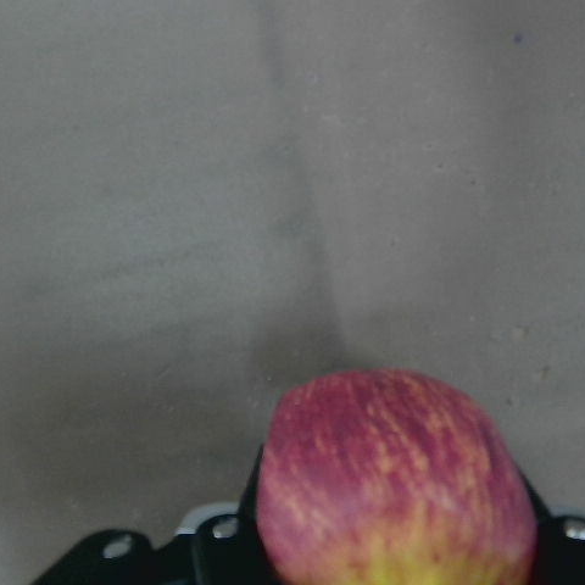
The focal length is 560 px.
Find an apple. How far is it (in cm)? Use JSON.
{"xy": [390, 480], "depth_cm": 9.6}
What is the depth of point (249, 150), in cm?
14.1
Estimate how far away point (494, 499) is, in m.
0.098
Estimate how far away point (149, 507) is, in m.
0.157
